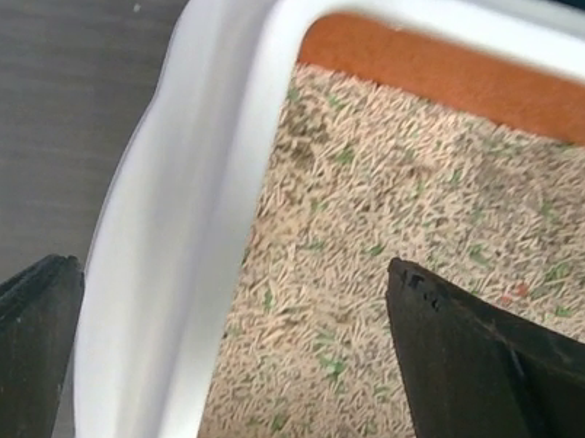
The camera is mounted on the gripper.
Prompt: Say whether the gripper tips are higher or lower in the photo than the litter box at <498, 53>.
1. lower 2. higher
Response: 1. lower

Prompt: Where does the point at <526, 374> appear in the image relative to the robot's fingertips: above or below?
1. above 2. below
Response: 2. below

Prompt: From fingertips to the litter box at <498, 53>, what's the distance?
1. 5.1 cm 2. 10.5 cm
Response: 2. 10.5 cm

